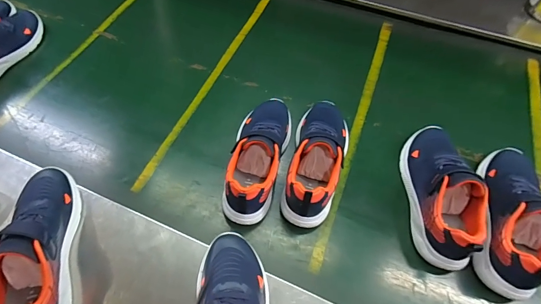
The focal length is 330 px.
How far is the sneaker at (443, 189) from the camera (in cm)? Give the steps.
Edge pixels: (433, 125), (459, 270)
Actual size parallel to the image plane: about 25.9 cm
Size in the image = sqrt((459 - 433)^2 + (270 - 125)^2) = 147 px
Depth = focal length * actual size / size in the image = 330 * 25.9 / 147 = 58.1 cm
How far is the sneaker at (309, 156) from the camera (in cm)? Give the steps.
Edge pixels: (330, 101), (301, 227)
Actual size parallel to the image plane: about 24.1 cm
Size in the image = sqrt((330 - 301)^2 + (227 - 101)^2) = 129 px
Depth = focal length * actual size / size in the image = 330 * 24.1 / 129 = 61.7 cm
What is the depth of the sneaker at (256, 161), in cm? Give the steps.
Edge pixels: (274, 98), (238, 224)
Actual size parallel to the image plane: about 24.6 cm
Size in the image = sqrt((274 - 238)^2 + (224 - 98)^2) = 131 px
Depth = focal length * actual size / size in the image = 330 * 24.6 / 131 = 62.0 cm
